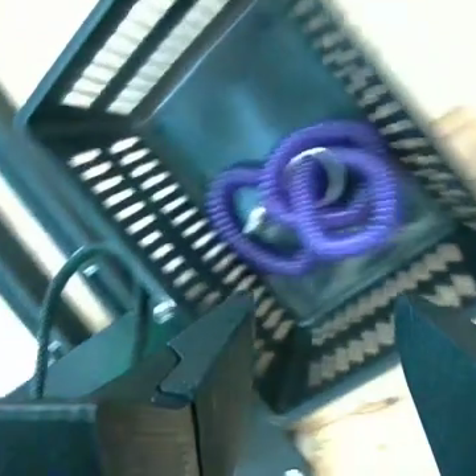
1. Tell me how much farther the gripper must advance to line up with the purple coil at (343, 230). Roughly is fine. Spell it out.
Seven centimetres
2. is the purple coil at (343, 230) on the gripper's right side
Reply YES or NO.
YES
